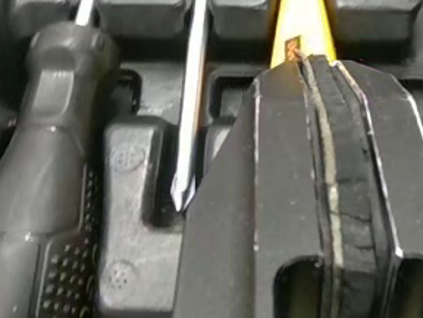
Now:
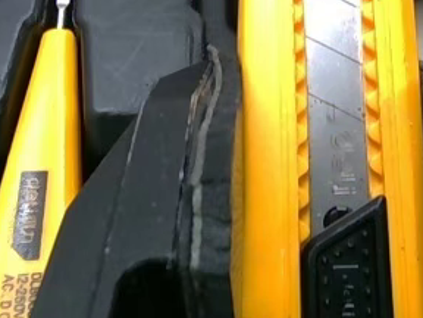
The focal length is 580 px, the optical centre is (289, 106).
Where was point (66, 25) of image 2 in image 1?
out of view
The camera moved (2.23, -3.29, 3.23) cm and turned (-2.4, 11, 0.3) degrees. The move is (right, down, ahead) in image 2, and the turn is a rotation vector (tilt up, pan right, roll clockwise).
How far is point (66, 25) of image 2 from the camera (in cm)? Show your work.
Same point in image 1: out of view, so can't triangulate
Estimated depth: about 12.6 cm
